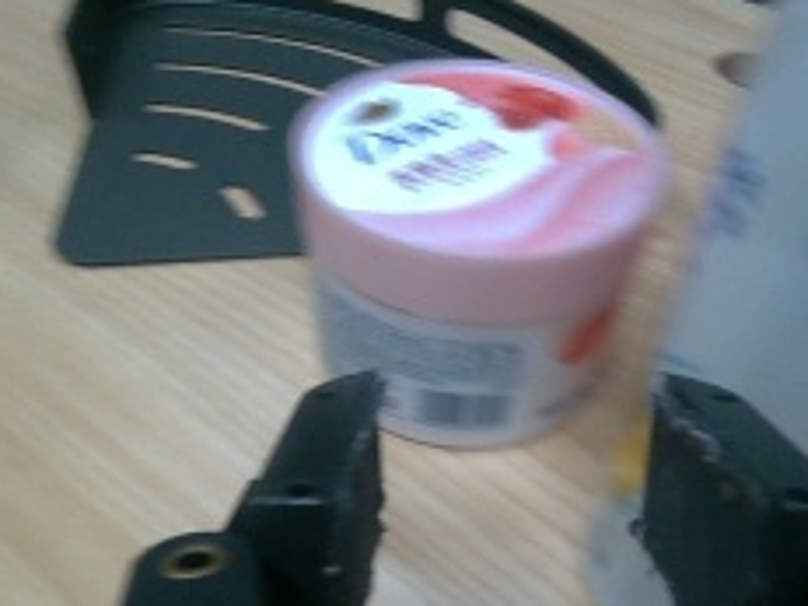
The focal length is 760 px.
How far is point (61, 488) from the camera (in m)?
0.20
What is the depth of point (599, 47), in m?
0.40
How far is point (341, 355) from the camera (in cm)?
21.1
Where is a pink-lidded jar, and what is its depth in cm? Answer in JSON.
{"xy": [480, 246], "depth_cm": 17.0}
